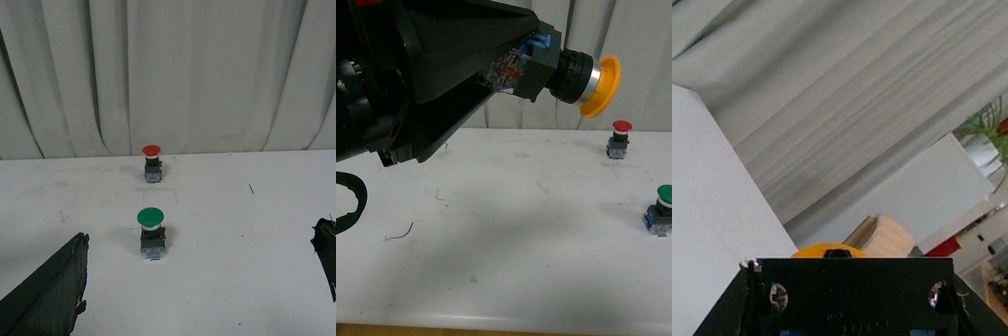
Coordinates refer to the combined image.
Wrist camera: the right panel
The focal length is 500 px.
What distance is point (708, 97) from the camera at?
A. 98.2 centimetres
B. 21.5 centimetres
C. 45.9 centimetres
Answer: A. 98.2 centimetres
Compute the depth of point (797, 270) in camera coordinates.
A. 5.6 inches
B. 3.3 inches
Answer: B. 3.3 inches
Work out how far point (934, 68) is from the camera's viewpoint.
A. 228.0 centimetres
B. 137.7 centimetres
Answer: B. 137.7 centimetres
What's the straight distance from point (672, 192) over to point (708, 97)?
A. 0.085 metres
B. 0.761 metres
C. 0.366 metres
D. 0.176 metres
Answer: C. 0.366 metres
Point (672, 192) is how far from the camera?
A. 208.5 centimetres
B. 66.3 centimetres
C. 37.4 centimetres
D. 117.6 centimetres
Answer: B. 66.3 centimetres
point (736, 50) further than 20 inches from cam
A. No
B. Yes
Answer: B. Yes
